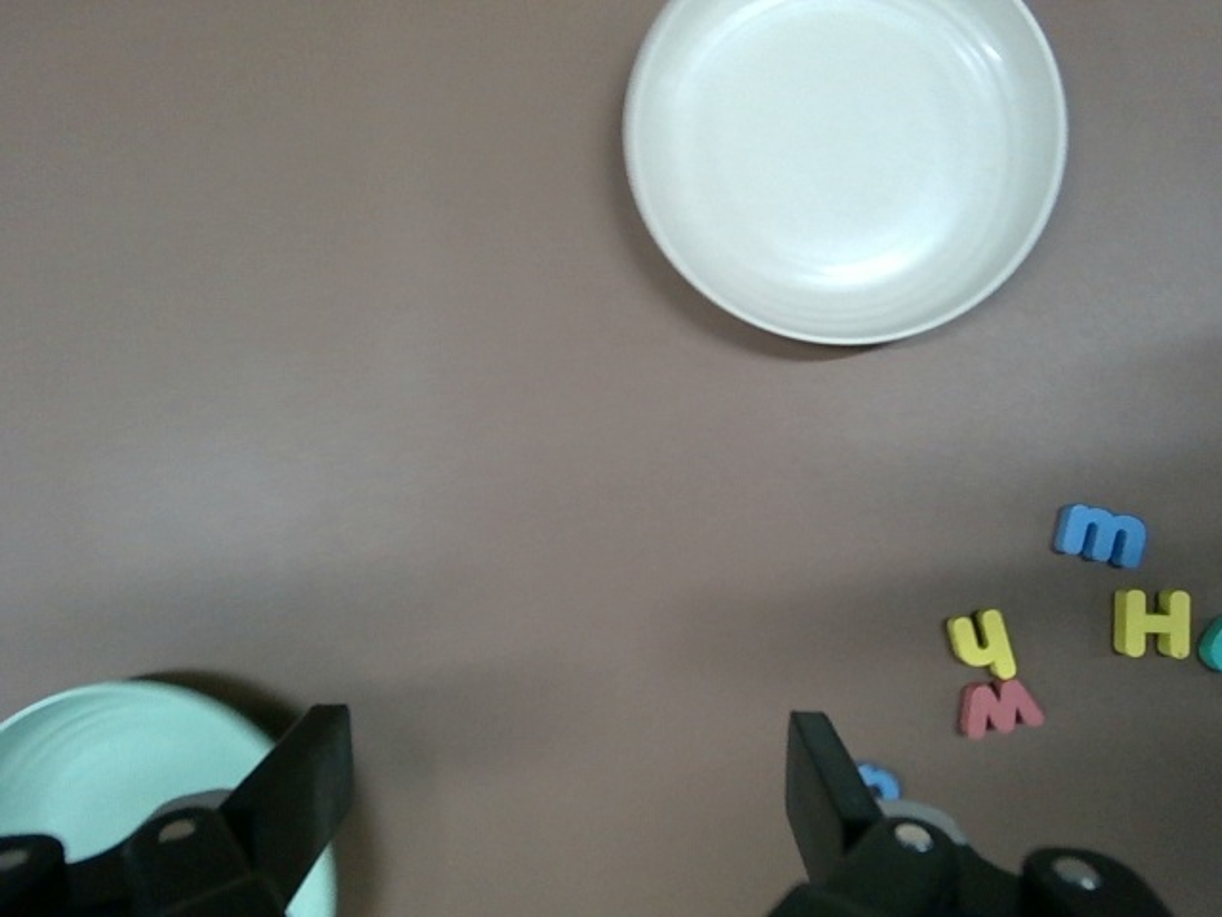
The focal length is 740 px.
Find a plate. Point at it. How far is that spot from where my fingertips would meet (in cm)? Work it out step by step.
Where the fingertips would meet: at (570, 746), depth ≈ 16.4 cm
Plate: at (846, 163), depth ≈ 36.0 cm
Forward = object depth - fingertip depth = 36.0 - 16.4 = 19.6 cm
Right of the fingertips ≈ 12.3 cm
Down from the fingertips ≈ -21.1 cm
Straight-line distance = √(forward² + right² + down²) = √(19.6² + 12.3² + (-21.1)²) = 31.3 cm
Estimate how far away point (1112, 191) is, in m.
0.359
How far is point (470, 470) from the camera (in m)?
0.367
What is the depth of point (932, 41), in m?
0.358
